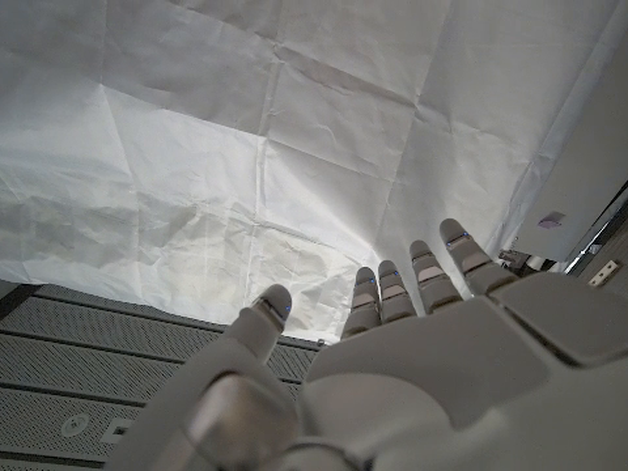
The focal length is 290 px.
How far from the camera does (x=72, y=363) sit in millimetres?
1333

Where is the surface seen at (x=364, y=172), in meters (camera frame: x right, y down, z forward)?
(0.090, -0.100, 0.499)

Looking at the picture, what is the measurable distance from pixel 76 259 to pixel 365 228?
62.3 centimetres

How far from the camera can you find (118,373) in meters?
1.339

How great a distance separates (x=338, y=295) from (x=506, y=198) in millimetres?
390

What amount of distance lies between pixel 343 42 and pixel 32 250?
748mm

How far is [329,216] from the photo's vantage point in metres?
0.548

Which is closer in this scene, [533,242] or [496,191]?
[496,191]

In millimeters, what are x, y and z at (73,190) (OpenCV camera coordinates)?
(-455, -78, 620)

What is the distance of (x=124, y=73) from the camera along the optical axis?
18.33 inches

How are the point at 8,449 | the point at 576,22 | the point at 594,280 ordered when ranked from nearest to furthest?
the point at 576,22, the point at 8,449, the point at 594,280

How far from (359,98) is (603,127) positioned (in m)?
1.250

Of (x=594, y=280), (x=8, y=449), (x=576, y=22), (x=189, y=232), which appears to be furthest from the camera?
(x=594, y=280)

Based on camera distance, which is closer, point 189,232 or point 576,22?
point 576,22

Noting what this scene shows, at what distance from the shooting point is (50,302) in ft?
5.047

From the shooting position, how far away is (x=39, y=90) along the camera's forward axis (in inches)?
19.60

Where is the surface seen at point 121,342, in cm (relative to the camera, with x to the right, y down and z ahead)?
(-87.7, 45.5, 144.7)

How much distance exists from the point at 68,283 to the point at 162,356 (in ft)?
2.754

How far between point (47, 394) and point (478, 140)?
165.4 centimetres

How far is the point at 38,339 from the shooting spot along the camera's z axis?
54.68 inches

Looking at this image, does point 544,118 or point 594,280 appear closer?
point 544,118

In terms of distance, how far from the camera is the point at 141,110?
1.601ft

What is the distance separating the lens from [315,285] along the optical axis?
668 millimetres
